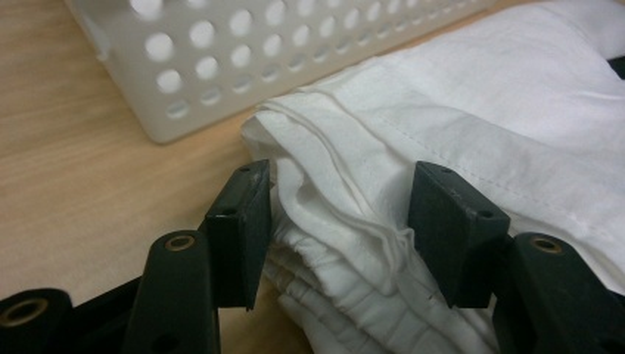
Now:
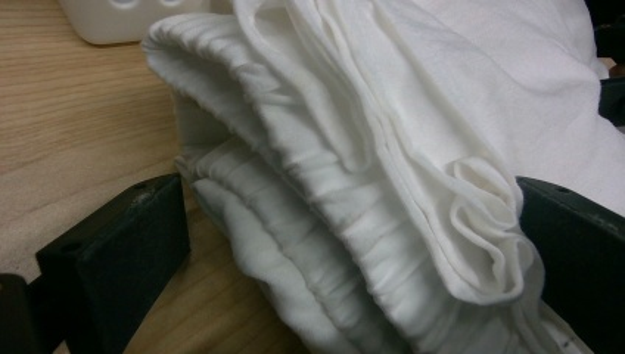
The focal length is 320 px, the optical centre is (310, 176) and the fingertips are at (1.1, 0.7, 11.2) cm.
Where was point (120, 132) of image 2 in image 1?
[186, 209]
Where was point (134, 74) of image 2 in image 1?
[193, 159]
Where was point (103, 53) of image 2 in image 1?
[170, 148]
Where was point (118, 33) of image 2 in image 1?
[177, 132]
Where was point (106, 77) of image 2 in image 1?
[174, 167]
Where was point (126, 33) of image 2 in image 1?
[183, 131]
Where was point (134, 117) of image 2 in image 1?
[197, 196]
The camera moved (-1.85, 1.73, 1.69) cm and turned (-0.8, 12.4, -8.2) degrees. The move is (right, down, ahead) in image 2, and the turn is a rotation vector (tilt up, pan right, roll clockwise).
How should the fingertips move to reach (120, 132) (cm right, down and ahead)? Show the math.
Match in image 1: (186, 209)
Lens distortion: small
Without the rotation = (186, 209) rotated by (0.8, -12.4, 8.2) degrees = (94, 183)
Shift in y = 183 − 132 = 51 px
Pixels from centre = 183 − 176 = 7 px
Depth = (focal length × move down − pixels from centre × move ahead) ÷ shift = (320 × 1.73 − 7 × 1.69) ÷ 51 = (553.6 − 11.83) ÷ 51 = 541.77 ÷ 51 = 10.6 cm
Right of the camera = (x − centre x) × depth ÷ focal length = (120 − 310) × 10.6 ÷ 320 = -6.3 cm
Down from the camera = (y − centre y) × depth ÷ focal length = (132 − 176) × 10.6 ÷ 320 = -1.5 cm
From the fingertips = (right, down, depth) − fingertips = (-6.3, -1.5, 10.6) − (1.1, 0.7, 11.2) = (-7.4, -2.2, -0.6) cm
Is that point where the fingertips would close? no
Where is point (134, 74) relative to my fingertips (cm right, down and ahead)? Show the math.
Match in image 1: (193, 159)
Lens distortion: small
Without the rotation = (193, 159) rotated by (0.8, -12.4, 8.2) degrees = (111, 129)
Shift in y = 129 − 74 = 55 px
Pixels from centre = 129 − 176 = -47 px
Depth = (focal length × move down − pixels from centre × move ahead) ÷ shift = (320 × 1.73 − (-47) × 1.69) ÷ 55 = (553.6 − (-79.43)) ÷ 55 = 633.03 ÷ 55 = 11.5 cm
Right of the camera = (x − centre x) × depth ÷ focal length = (134 − 310) × 11.5 ÷ 320 = -6.3 cm
Down from the camera = (y − centre y) × depth ÷ focal length = (74 − 176) × 11.5 ÷ 320 = -3.7 cm
From the fingertips = (right, down, depth) − fingertips = (-6.3, -3.7, 11.5) − (1.1, 0.7, 11.2) = (-7.4, -4.4, 0.3) cm
Is that point where the fingertips would close? no
